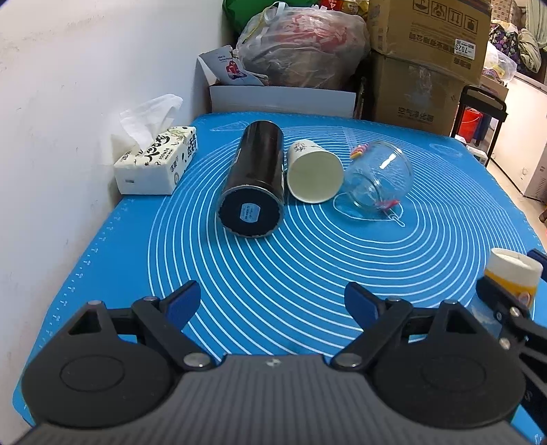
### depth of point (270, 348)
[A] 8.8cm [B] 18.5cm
[B]

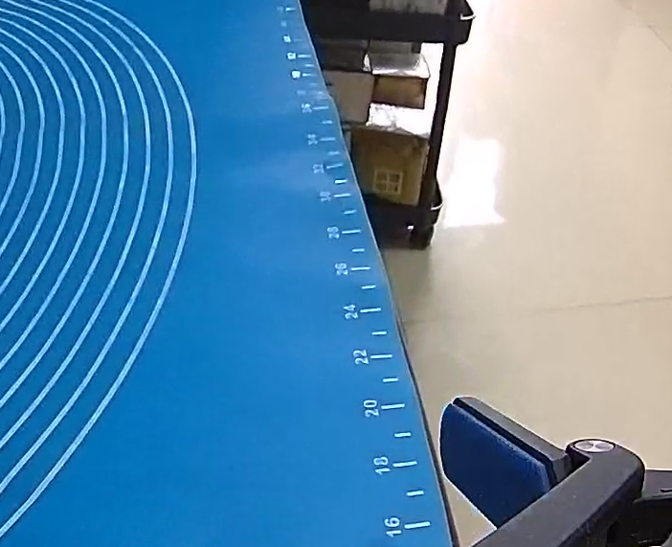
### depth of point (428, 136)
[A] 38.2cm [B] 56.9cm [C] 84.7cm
[C]

